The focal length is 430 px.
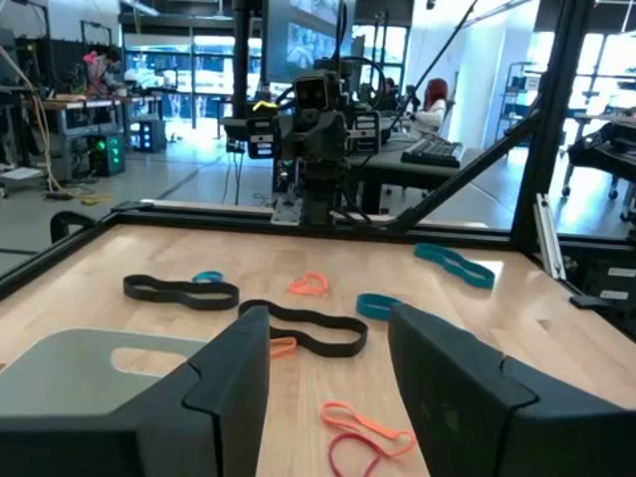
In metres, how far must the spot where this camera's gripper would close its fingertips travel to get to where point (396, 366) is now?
0.021

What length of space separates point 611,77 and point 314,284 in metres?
4.895

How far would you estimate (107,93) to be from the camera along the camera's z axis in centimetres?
448.7

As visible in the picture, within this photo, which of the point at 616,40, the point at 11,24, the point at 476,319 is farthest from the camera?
the point at 616,40

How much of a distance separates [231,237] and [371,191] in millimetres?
763

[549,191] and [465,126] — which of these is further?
[465,126]

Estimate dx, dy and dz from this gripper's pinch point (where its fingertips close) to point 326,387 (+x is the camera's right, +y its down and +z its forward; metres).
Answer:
(0.005, 0.110, 0.264)

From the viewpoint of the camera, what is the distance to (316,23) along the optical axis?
134.0 centimetres

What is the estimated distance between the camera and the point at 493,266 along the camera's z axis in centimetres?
69.1

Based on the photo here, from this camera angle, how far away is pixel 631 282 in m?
0.771

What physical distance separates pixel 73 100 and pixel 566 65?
4.647 metres

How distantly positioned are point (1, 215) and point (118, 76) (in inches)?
82.10

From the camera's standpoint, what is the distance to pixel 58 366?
26.0 cm

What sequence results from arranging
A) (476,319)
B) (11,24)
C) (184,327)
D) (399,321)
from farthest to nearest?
(11,24) → (476,319) → (184,327) → (399,321)

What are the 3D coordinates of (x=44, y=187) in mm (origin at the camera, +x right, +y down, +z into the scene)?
(-2745, -513, 4091)

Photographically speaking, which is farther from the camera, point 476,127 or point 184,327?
point 476,127

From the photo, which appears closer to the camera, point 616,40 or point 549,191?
point 549,191

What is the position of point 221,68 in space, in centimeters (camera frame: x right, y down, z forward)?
(-105.7, -186.3, 463.3)

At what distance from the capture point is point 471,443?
0.070 metres

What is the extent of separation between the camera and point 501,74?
450.0 centimetres

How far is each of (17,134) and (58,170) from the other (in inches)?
19.17

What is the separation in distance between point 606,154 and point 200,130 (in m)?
4.571

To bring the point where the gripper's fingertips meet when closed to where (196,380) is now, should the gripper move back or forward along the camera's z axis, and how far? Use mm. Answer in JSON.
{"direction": "back", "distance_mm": 44}

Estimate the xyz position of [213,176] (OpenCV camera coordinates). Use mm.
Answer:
(-1122, -661, 4542)

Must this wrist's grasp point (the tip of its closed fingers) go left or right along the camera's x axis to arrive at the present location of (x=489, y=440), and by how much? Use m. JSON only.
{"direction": "right", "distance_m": 0.023}

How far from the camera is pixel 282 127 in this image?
0.568m

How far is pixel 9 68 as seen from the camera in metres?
3.738
